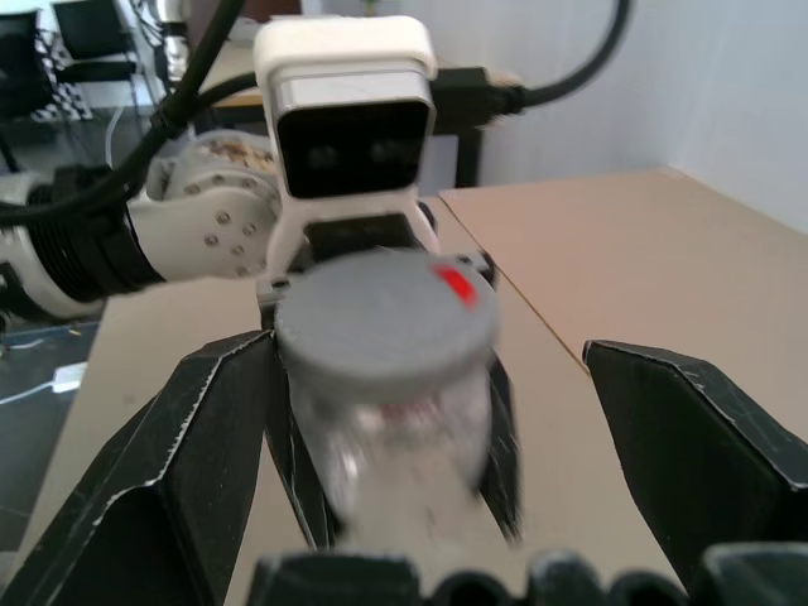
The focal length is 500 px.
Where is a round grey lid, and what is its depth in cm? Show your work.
Location: (380, 325)
Edge pixels: (277, 326), (498, 326)
Apparent span = 498 - 277 = 221 px
Physical span ≈ 4.5 cm
Distance = focal length × physical span / apparent span = 500 × 4.5 / 221 = 10.2 cm
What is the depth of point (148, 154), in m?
0.16
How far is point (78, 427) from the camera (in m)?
0.35
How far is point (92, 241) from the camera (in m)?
0.21
